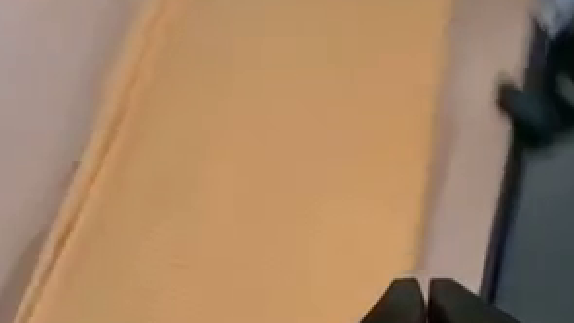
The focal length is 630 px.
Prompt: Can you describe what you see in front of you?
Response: A large yellow-orange sheet that looks like cloth fills most of the view, with a pale surface on either side of it. Along the right is a dark grey area with a black edge and a blurry black shape near it. The black tips of my gripper show at the bottom, and the whole picture is rather blurry.

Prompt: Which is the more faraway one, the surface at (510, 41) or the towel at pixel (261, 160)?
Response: The surface at (510, 41).

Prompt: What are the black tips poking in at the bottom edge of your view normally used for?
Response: They look like my gripper's tips, which are used for grasping and holding things.

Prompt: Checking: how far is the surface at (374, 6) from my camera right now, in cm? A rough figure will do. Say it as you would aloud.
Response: Forty centimetres.

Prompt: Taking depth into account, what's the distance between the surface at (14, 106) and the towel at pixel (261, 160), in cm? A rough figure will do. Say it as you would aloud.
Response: Eleven centimetres.

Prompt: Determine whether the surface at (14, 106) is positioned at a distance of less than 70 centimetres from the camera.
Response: Yes.

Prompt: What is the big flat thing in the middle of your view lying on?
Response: It is lying on a pale, pinkish-grey surface.

